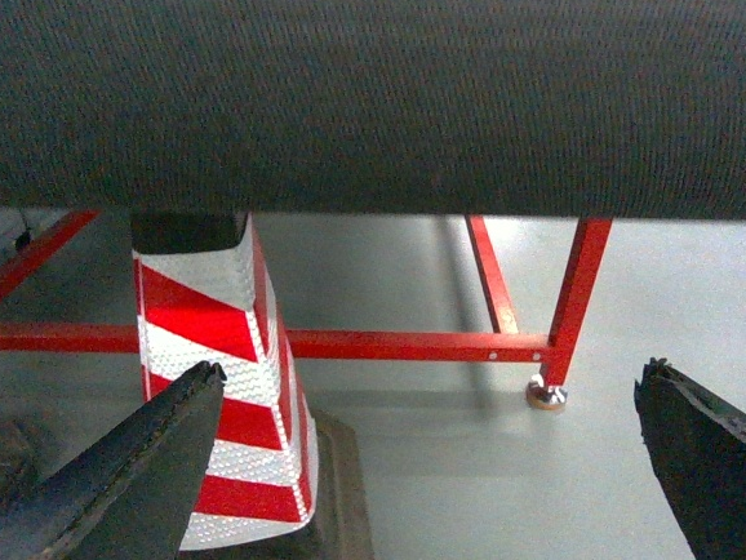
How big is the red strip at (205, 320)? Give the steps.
Real span ≈ 12.5 cm
Edge pixels: (143, 291), (254, 344)
Apparent span = √((254 - 143)² + (344 - 291)²) = 123 px
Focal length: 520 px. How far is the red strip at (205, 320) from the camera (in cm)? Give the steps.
Depth = focal length · real span / apparent span = 520 · 12.5 / 123 = 52.8 cm
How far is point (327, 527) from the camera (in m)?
0.763
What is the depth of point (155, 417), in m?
0.083
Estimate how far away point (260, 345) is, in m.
0.564
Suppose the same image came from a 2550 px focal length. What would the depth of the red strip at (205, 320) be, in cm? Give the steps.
Depth = focal length · real span / apparent span = 2550 · 12.5 / 123 = 259.1 cm
